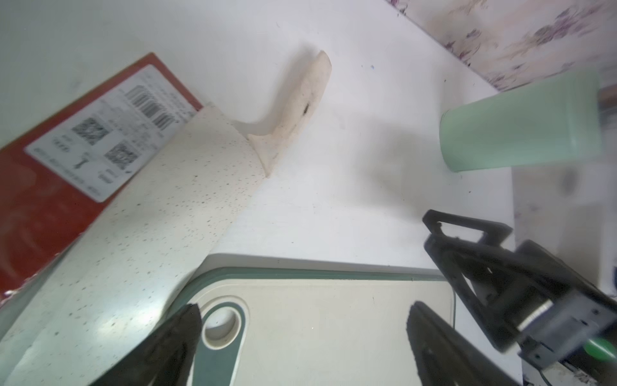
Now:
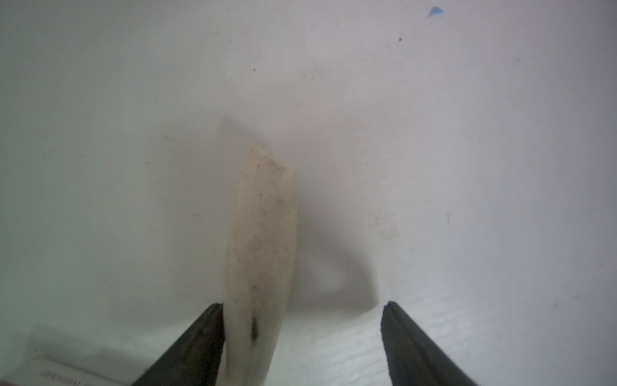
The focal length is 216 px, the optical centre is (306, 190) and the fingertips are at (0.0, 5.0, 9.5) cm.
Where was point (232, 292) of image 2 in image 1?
[301, 91]
